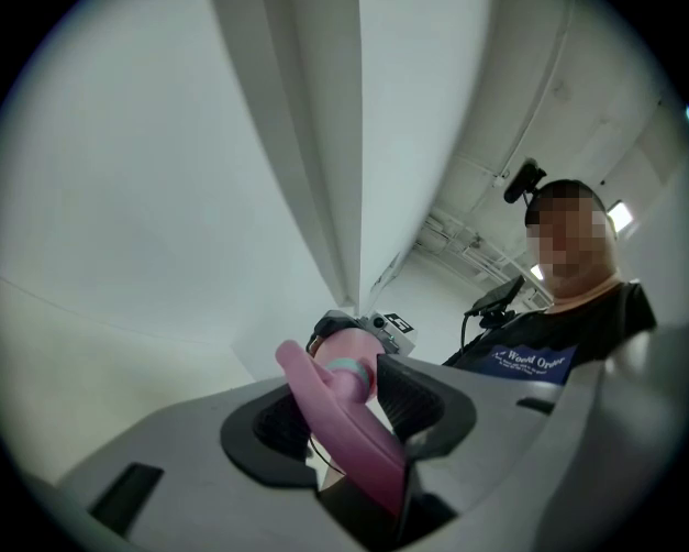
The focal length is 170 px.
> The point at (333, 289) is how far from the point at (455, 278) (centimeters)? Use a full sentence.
The Euclidean distance from the point at (455, 278) to the point at (333, 289) measures 226.8 cm.
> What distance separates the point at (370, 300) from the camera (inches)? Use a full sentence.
The point at (370, 300) lies at roughly 84.2 in from the camera.
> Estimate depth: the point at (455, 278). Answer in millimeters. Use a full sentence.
The distance from the camera to the point at (455, 278) is 2441 mm.
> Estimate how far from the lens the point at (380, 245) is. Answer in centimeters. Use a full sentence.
From the lens, the point at (380, 245) is about 92.6 cm away.
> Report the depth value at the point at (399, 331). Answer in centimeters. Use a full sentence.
The estimated depth of the point at (399, 331) from the camera is 23.4 cm.
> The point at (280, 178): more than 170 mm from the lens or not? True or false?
true
